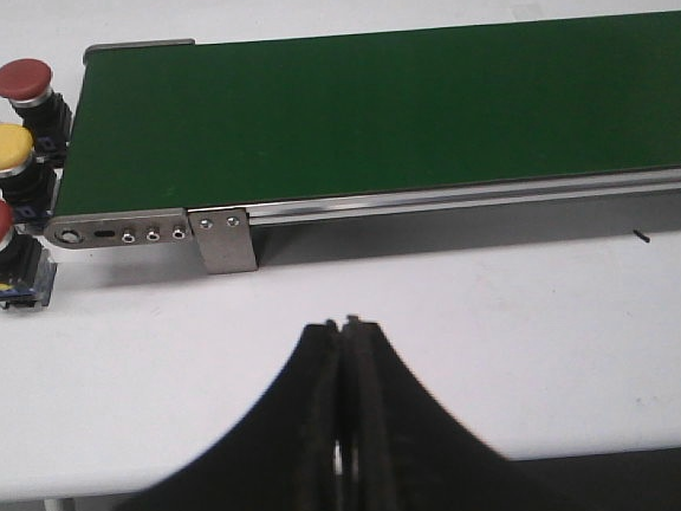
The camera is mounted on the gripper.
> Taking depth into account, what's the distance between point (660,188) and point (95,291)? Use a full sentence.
The estimated distance from point (95,291) to point (660,188) is 372mm.
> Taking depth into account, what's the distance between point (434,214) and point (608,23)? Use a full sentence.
The estimated distance from point (608,23) to point (434,214) is 198mm.
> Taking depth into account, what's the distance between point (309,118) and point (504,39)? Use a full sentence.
The estimated distance from point (504,39) to point (309,118) is 164mm.
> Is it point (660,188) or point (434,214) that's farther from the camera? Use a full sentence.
Looking at point (660,188) and point (434,214), the one further back is point (434,214).
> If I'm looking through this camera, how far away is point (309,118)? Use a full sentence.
In camera coordinates, point (309,118) has a depth of 379mm.
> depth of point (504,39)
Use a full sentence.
Point (504,39) lies at roughly 424mm from the camera.
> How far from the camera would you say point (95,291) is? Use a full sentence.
In camera coordinates, point (95,291) has a depth of 389mm.
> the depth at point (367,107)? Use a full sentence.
From the viewpoint of this photo, point (367,107) is 385mm away.
